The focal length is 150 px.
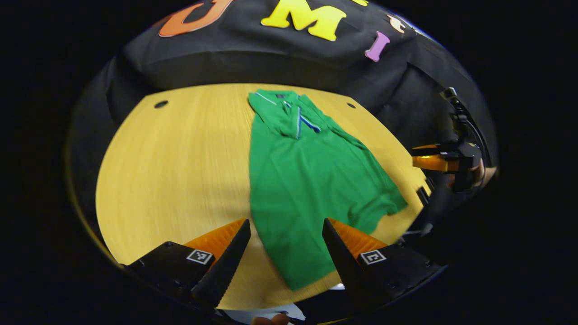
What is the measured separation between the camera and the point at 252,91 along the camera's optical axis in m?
0.470

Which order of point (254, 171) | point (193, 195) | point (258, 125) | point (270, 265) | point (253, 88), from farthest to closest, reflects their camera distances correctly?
point (253, 88) → point (258, 125) → point (254, 171) → point (193, 195) → point (270, 265)

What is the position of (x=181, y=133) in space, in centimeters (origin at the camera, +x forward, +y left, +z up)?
(27.5, 26.4, 9.3)

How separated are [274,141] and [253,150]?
56 millimetres

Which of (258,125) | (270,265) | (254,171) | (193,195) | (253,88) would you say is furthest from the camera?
(253,88)

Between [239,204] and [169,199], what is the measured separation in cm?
13.0

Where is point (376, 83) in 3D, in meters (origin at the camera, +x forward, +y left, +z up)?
(0.642, -0.555, 0.599)

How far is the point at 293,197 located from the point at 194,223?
0.170 m

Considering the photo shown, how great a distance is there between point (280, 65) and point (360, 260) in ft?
2.228

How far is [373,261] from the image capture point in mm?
60

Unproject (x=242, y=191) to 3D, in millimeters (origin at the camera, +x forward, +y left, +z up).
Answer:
(227, 77, -47)

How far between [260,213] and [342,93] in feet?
2.668

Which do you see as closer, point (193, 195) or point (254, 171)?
point (193, 195)

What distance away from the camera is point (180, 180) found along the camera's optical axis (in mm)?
207

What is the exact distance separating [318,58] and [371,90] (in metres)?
0.466

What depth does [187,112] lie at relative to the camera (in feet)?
1.079

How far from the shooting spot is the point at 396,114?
66.1cm

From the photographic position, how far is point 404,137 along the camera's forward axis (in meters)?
0.773

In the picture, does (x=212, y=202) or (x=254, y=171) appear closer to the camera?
(x=212, y=202)

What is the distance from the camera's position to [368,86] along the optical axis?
0.662 metres

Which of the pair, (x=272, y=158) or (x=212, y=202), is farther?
(x=272, y=158)

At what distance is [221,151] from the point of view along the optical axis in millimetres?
270

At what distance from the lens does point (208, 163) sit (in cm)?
24.7
